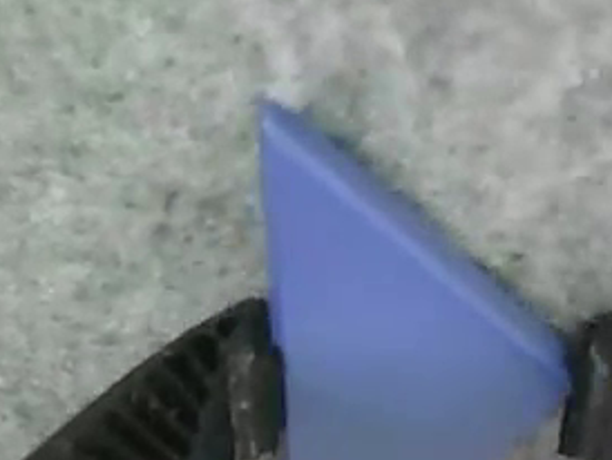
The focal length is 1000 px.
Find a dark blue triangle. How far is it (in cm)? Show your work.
Position in the image: (376, 353)
Edge pixels: (280, 352), (552, 330)
Span in the image = √((552 − 280)² + (352 − 330)²) = 273 px
Actual span ≈ 3.0 cm
Depth = focal length × actual span / span in the image = 1000 × 3.0 / 273 = 11.0 cm
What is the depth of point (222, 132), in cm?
10.6
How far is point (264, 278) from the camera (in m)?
0.11
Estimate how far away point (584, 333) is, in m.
0.11
